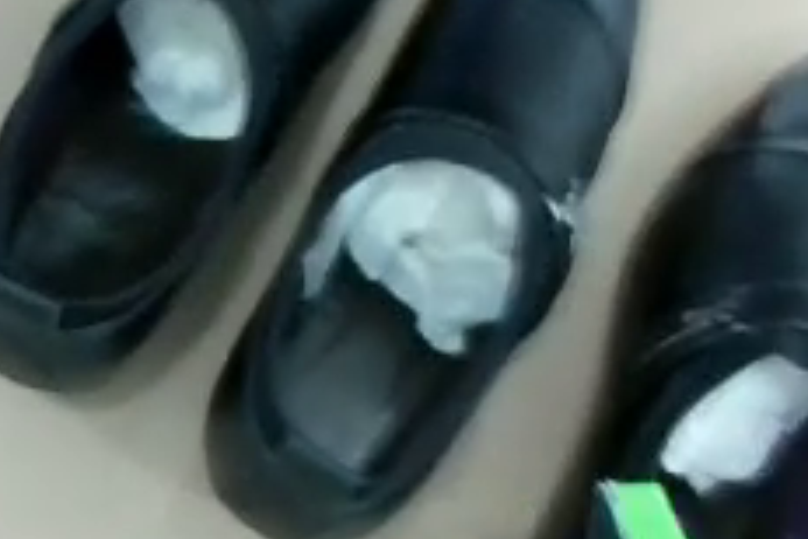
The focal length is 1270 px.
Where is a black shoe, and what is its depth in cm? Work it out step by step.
Pixel: (449, 197)
Endpoints: (341, 155), (565, 277)
Size in the image = √((565 - 341)² + (277 - 155)²) = 255 px
Real size ≈ 7.9 cm
Distance = focal length × real size / size in the image = 1270 × 7.9 / 255 = 39.3 cm
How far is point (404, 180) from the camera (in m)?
0.388
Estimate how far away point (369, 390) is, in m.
0.404
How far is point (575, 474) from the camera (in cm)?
42.9
